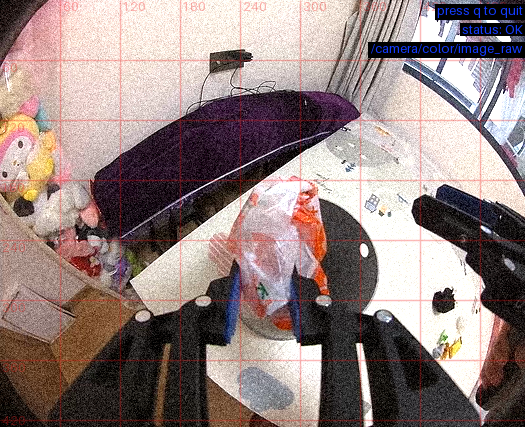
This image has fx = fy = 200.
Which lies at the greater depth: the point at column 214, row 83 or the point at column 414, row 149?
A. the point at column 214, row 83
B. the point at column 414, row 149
B
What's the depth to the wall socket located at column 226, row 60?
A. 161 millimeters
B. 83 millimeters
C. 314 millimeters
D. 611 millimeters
D
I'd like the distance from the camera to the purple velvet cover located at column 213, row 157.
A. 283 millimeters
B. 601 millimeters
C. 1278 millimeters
B
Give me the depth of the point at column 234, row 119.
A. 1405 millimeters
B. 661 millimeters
B
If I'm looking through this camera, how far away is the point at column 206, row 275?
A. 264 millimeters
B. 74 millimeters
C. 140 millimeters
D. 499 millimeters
D
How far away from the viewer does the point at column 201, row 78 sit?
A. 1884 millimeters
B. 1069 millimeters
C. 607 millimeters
C
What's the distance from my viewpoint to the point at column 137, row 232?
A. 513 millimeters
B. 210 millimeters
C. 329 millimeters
A
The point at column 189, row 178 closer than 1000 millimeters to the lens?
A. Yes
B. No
A
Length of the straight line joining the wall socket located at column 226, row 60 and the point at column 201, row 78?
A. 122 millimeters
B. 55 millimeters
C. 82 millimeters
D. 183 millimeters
A
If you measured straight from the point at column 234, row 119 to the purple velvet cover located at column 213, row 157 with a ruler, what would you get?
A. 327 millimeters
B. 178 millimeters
B
